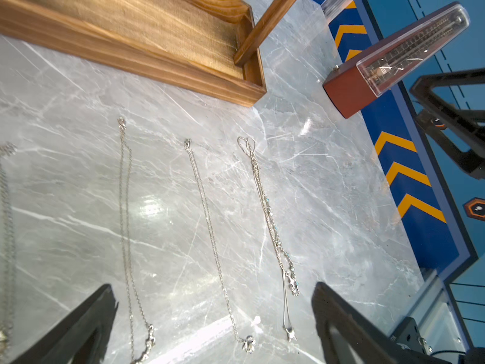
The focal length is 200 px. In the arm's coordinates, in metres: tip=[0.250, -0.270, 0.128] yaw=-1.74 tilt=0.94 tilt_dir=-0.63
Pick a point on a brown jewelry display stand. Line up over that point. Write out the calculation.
Brown jewelry display stand: pixel (175, 42)
Spot straight below the gripper: (151, 276)
Gap right in the picture ~ 0.005 m
Gap up in the picture ~ 0.267 m
Picture right, in the arm's axes = (cos(yaw), sin(yaw)) = (cos(-1.74), sin(-1.74)) = (-0.168, -0.986)
Picture up, in the arm's axes = (-sin(yaw), cos(yaw)) = (0.986, -0.168)
Move = gap right * picture right + gap up * picture up = 0.005 * (-0.168, -0.986) + 0.267 * (0.986, -0.168) = (0.262, -0.050) m
Target = tip + move = (0.250, -0.270) + (0.262, -0.050) = (0.512, -0.320) m
Distance to move = sqrt(0.262**2 + (-0.050)**2) = 0.267 m
Already lined up (within 0.02 m)? 0.267 >= 0.02, so no
